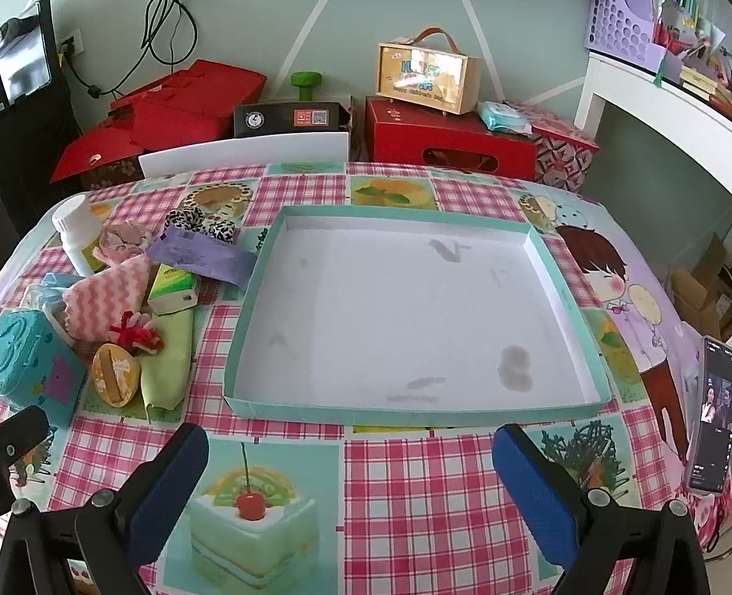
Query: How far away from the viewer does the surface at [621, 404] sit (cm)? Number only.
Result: 22.5
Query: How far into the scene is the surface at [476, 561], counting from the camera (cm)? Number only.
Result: 15.1
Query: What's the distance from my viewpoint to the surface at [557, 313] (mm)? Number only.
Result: 290
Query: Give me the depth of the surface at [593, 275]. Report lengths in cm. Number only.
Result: 34.4
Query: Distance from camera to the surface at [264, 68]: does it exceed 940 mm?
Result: no
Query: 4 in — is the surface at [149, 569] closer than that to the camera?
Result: no
